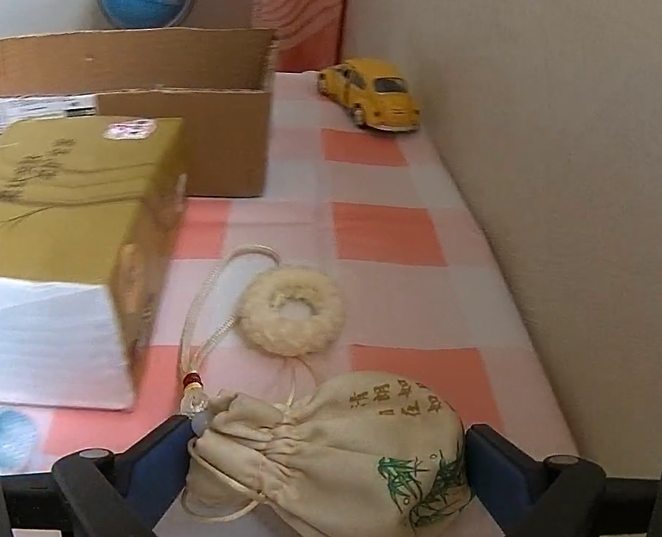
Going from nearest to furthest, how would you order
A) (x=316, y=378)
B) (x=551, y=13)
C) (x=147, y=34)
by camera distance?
(x=316, y=378) → (x=551, y=13) → (x=147, y=34)

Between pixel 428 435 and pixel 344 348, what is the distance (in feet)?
0.32

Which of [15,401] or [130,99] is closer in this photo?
[15,401]

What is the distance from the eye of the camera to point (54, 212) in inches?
6.81

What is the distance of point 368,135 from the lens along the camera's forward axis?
396 mm

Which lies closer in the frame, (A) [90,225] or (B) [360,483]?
(B) [360,483]

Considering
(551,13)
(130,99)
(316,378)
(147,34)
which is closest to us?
(316,378)

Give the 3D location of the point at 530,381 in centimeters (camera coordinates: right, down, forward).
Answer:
(8.1, 4.5, 21.1)

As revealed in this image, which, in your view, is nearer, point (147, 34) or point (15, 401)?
point (15, 401)

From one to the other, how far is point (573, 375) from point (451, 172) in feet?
0.62

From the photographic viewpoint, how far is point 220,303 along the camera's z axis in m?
0.23

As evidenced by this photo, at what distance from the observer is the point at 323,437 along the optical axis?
12.2 cm

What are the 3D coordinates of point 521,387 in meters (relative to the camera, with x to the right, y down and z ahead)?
(0.076, 0.047, 0.208)

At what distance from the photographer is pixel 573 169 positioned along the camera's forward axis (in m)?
0.22

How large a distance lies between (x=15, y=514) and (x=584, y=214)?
0.708 feet

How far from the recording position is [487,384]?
0.21 meters

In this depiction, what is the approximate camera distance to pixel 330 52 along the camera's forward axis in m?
0.88

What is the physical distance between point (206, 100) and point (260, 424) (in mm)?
189

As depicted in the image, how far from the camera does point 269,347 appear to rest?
0.21m

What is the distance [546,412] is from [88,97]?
261mm

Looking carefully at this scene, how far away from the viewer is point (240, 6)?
1180 mm

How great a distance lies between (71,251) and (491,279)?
0.19m

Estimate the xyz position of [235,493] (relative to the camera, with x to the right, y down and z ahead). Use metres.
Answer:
(-0.022, 0.051, 0.118)
